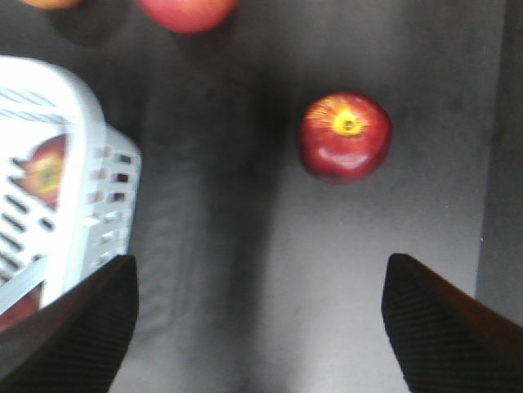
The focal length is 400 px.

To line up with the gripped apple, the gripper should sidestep right.
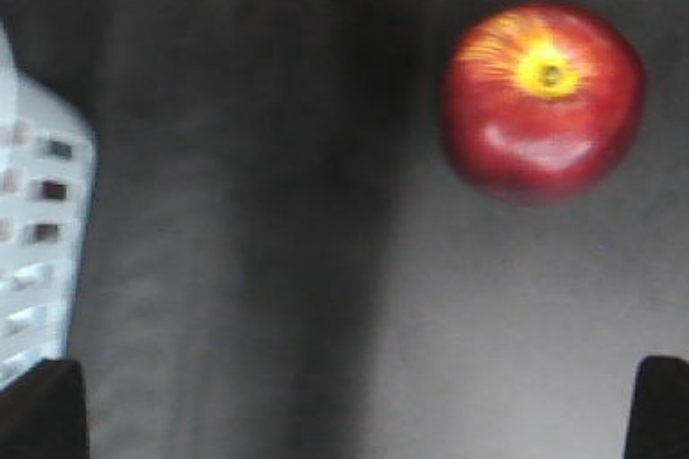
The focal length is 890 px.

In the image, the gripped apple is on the right.
